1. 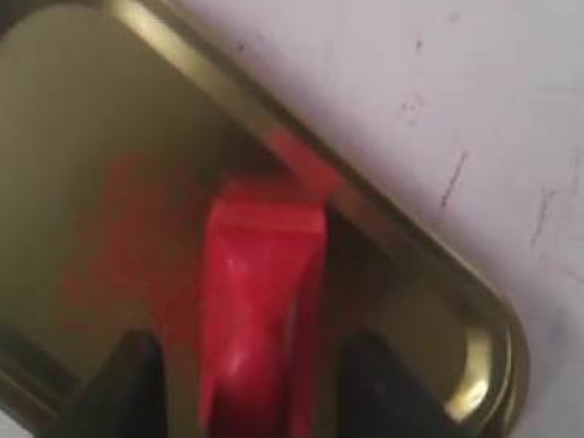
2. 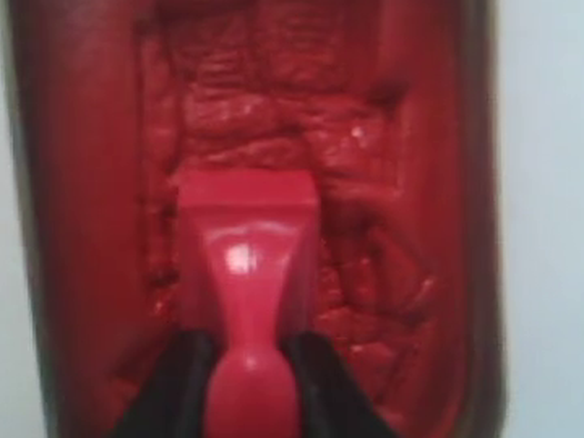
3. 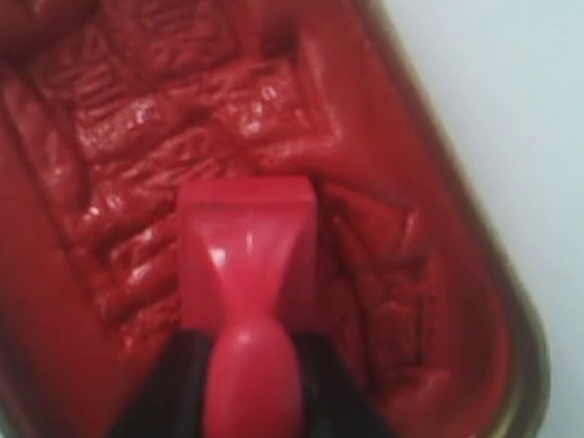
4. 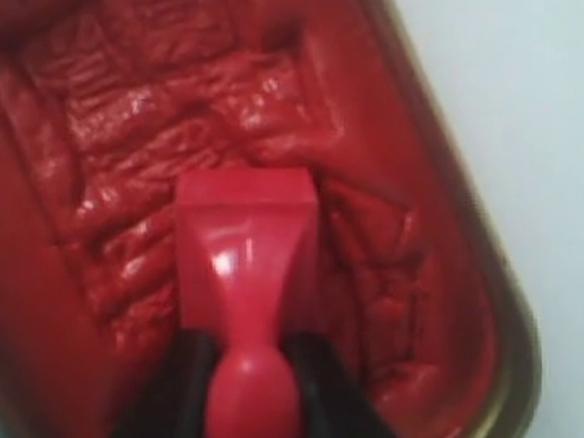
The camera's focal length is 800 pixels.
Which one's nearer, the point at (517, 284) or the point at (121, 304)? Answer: The point at (121, 304)
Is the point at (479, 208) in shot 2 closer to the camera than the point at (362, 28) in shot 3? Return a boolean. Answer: False
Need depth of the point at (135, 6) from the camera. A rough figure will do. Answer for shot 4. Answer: 12 cm
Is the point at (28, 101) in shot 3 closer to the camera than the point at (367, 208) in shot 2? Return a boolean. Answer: True
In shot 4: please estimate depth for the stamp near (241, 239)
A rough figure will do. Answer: 10 cm
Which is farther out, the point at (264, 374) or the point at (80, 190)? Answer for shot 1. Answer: The point at (80, 190)
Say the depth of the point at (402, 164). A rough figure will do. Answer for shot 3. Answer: 12 cm
